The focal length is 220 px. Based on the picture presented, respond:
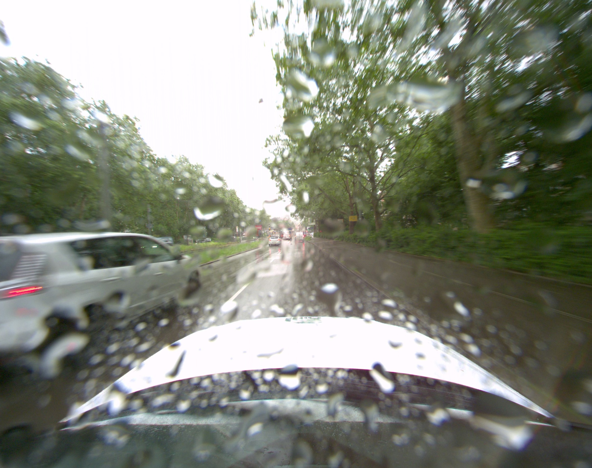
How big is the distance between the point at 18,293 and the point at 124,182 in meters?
31.0

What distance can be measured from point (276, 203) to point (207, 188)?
103 feet

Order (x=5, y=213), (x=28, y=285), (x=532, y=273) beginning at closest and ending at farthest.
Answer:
(x=28, y=285), (x=532, y=273), (x=5, y=213)

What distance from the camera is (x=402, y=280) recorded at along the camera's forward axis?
20.8ft

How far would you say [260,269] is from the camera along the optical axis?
960 centimetres

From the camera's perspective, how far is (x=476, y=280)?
18.9ft

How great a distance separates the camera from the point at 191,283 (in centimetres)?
528

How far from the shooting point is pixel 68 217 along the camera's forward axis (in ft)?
91.0

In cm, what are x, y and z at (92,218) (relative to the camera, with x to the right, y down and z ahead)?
(-3159, -211, 3371)

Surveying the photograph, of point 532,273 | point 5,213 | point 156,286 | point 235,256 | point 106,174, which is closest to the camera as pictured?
point 156,286

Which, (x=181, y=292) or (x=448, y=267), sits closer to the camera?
(x=181, y=292)

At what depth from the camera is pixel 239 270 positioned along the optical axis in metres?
9.54

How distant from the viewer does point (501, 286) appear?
509 cm

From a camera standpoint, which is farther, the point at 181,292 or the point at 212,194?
the point at 212,194

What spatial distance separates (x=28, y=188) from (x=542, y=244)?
38429mm

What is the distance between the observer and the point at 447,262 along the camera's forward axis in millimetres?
8842

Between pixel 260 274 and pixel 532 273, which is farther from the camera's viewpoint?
pixel 260 274

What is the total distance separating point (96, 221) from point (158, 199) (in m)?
24.5

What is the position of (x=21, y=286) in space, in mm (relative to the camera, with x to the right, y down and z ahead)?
(-2730, 519, 2168)

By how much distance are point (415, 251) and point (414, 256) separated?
47cm

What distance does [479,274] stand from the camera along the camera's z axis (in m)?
6.53

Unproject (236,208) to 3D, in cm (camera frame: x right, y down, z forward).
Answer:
(-1917, -735, 6679)

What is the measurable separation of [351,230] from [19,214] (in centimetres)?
3494
